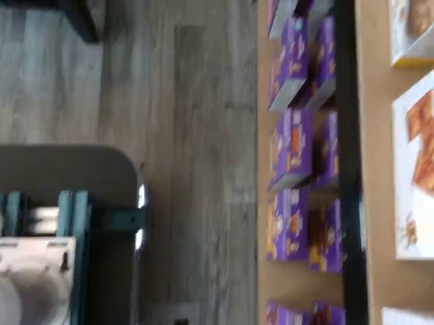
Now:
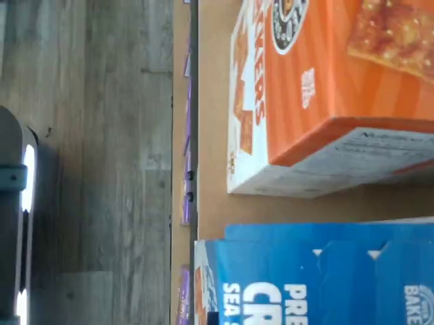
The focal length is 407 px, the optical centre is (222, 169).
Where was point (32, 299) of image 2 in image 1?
out of view
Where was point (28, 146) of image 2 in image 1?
[141, 187]
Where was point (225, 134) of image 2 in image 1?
[392, 200]
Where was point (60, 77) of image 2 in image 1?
[151, 114]
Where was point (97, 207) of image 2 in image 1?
[185, 238]
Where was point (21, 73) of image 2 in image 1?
[116, 110]
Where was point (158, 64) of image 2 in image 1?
[240, 99]
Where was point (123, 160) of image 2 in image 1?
[209, 193]
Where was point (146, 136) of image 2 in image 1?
[230, 169]
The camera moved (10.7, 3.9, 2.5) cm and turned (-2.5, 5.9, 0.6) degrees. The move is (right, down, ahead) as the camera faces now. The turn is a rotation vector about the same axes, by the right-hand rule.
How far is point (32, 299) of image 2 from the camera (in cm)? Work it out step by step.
Match in image 1: out of view, so can't triangulate
Depth by eye ≈ 95.4 cm
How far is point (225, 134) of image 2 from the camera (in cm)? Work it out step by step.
Match in image 1: (392, 200)
Lens distortion: small
Without the rotation = (392, 200) rotated by (2.5, -5.9, -0.6) degrees = (345, 180)
Disparity in x = 345 − 225 = 120 px
Pixels from centre = 345 − 222 = 123 px
Depth = (focal length × move right − pixels from centre × move ahead) ÷ disparity = (407 × 10.7 − 123 × 2.5) ÷ 120 = (4354.9 − 307.5) ÷ 120 = 4047.4 ÷ 120 = 33.7 cm
